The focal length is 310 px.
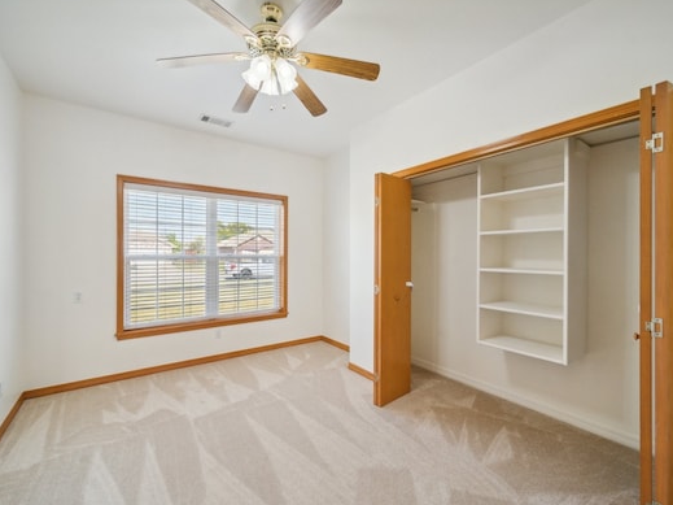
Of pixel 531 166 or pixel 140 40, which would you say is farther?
pixel 531 166

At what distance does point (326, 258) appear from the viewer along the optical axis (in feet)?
15.9

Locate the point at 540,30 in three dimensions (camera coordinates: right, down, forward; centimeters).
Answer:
(134, -146, 212)

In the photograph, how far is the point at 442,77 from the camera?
267 cm

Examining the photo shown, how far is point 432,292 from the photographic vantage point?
3661mm

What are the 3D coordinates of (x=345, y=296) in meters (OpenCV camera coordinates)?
(0.13, 0.64, 4.44)

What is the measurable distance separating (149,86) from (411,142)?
2424mm

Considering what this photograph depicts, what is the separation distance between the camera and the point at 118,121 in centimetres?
334

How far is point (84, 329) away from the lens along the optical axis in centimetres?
312

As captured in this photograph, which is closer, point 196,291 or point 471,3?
point 471,3

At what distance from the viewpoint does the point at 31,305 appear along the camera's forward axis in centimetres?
288

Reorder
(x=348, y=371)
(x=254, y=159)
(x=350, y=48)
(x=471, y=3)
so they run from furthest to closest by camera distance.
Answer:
1. (x=254, y=159)
2. (x=348, y=371)
3. (x=350, y=48)
4. (x=471, y=3)

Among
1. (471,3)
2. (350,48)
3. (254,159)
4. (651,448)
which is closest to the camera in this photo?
(651,448)

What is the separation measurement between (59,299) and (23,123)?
1.67 metres

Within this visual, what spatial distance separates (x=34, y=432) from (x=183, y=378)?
4.00ft

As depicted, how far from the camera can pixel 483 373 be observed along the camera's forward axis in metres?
3.12

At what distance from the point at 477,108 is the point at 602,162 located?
3.49 ft

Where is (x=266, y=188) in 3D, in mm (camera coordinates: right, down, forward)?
(-990, -883, 4367)

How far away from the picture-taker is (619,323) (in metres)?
2.36

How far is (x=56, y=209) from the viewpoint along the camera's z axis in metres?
3.02

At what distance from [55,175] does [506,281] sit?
455 cm

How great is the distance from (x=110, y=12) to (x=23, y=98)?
1.79 m

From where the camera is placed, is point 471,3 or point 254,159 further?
point 254,159
